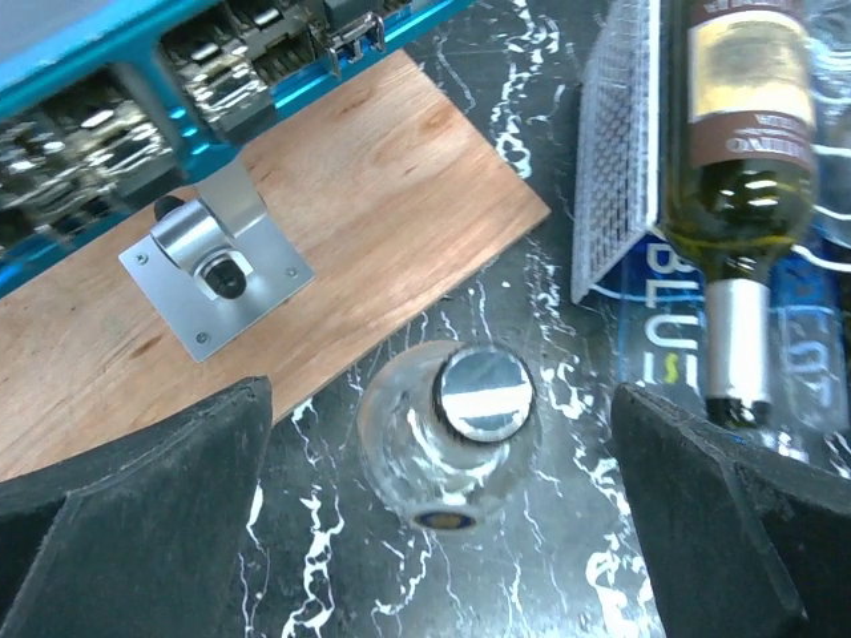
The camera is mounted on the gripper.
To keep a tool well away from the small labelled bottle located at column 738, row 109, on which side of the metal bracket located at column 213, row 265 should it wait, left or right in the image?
left
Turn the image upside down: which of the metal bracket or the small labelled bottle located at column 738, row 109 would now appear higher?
the metal bracket
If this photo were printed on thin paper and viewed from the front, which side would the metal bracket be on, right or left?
left
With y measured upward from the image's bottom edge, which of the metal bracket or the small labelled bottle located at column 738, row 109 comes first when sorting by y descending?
the small labelled bottle
